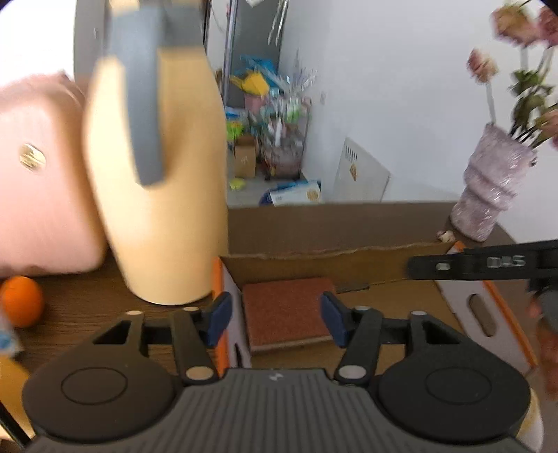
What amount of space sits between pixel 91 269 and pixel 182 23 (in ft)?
0.996

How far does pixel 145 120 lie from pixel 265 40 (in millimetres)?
2783

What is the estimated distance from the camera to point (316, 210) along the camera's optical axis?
452mm

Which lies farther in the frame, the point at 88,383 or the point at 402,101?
the point at 402,101

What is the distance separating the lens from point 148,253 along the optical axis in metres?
0.229

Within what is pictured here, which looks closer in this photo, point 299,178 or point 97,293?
point 97,293

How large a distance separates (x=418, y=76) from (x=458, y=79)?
20.6 cm

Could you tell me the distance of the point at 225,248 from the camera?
27.5cm

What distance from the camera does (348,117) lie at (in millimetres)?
1320

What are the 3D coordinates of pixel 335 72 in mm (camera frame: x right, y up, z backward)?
(360, 996, -1370)

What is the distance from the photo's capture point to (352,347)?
0.071 metres

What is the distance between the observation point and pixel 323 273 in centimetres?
30.0

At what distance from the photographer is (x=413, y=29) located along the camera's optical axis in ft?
2.356

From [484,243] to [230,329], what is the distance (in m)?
0.576

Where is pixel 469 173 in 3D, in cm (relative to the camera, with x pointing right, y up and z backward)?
(39.9, 12.3, -42.5)

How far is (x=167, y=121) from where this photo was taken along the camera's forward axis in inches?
6.20

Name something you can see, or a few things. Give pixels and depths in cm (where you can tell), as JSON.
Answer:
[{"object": "tall yellow jug", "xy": [157, 192], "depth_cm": 18.9}, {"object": "pink cushion", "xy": [41, 174]}, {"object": "box", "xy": [394, 259], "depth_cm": 31.9}, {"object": "brown table", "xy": [87, 306], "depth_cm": 24.8}, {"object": "orange", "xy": [21, 301]}]

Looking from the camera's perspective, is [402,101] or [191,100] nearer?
[191,100]
